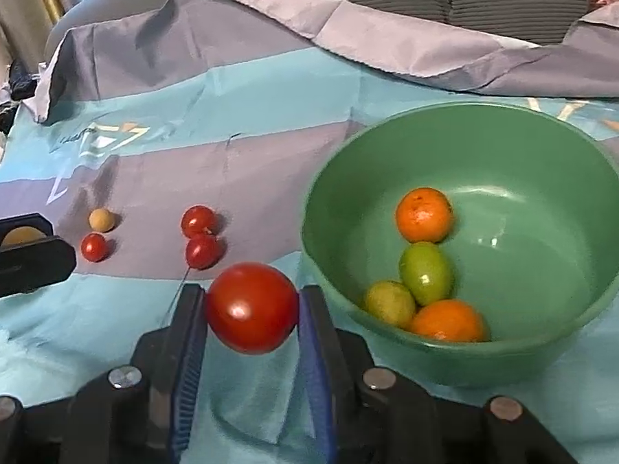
Query: Please compare the smaller tomato at <95, 246> and the red tomato at <251, 299> and say which is nearer to the camera. Answer in JSON.
Result: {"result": "red tomato"}
Query: How far does the camera sit from the green bowl? Measure in centimeters. Answer in JSON.
Result: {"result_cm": 24.8}
Query: How wide does the red tomato at <251, 299> measure? Measure in centimeters. Answer in JSON.
Result: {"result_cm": 2.6}
